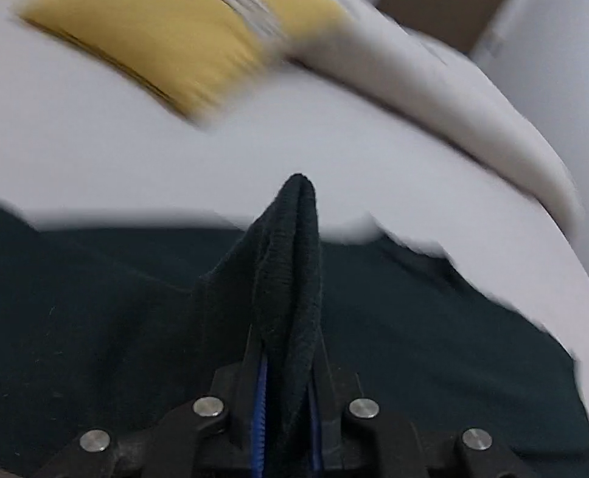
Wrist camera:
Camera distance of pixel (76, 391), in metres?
0.160 m

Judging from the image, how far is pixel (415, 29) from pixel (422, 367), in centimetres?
283.8 cm

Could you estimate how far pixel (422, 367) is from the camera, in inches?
11.2 in

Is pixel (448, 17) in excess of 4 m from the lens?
nope

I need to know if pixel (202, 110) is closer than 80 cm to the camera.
yep

